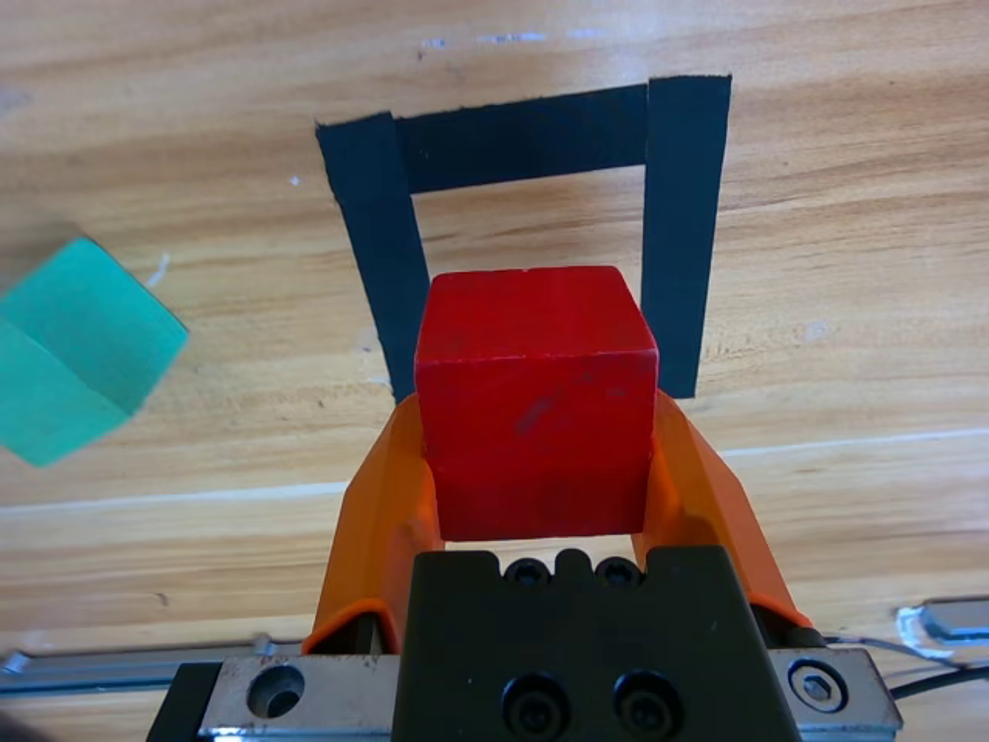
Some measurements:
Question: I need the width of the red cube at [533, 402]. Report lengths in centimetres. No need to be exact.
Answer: It's about 4 centimetres across.

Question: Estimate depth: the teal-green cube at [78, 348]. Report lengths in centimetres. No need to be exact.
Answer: Roughly 15 centimetres.

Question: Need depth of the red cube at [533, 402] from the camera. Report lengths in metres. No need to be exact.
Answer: About 0.10 metres from the camera.

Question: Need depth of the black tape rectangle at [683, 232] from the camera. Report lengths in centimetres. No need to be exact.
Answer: Somewhere near 17 centimetres.

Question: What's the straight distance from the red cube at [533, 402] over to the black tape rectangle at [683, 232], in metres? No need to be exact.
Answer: They're about 0.09 metres apart.

